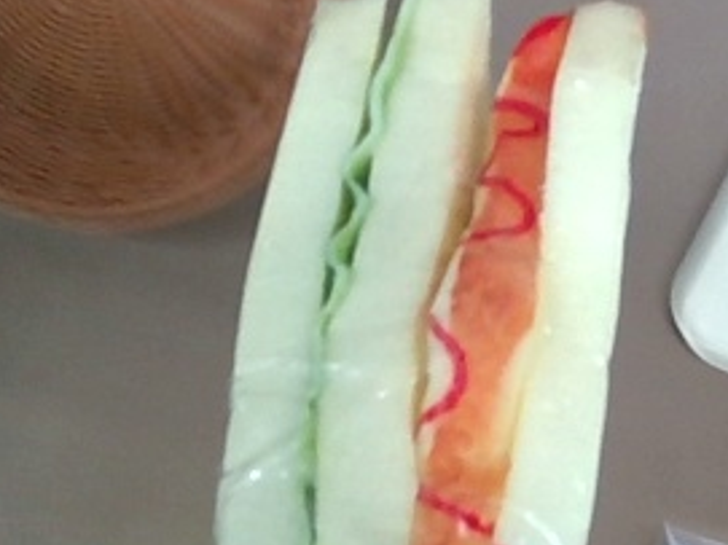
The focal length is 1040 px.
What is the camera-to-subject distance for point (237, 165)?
0.571 metres

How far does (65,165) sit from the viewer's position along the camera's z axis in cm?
60.6

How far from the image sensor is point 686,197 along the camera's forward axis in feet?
1.906

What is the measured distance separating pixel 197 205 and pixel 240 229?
0.053 metres

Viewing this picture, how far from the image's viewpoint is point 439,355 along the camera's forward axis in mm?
123

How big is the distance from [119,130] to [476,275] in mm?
512

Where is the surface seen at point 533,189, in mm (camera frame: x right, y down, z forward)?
(22, -11, 134)

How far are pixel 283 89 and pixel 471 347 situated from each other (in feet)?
1.509

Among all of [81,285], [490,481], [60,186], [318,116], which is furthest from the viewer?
[81,285]

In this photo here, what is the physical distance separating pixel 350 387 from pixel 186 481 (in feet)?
1.941

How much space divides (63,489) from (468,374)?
24.92 inches

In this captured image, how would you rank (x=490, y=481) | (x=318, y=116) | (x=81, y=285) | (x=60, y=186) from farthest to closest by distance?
(x=81, y=285)
(x=60, y=186)
(x=318, y=116)
(x=490, y=481)

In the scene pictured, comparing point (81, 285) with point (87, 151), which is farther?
point (81, 285)

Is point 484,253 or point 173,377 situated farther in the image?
point 173,377

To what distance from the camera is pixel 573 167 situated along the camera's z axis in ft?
0.446

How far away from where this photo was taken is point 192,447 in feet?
2.249

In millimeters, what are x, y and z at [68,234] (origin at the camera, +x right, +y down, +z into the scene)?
(-173, -24, 659)

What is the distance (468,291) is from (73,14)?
531mm

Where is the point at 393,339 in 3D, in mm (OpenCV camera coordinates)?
(4, 8, 124)

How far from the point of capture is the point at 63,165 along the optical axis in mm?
606

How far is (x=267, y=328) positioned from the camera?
0.436 ft

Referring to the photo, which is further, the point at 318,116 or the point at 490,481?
the point at 318,116

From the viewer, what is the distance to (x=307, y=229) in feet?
0.449
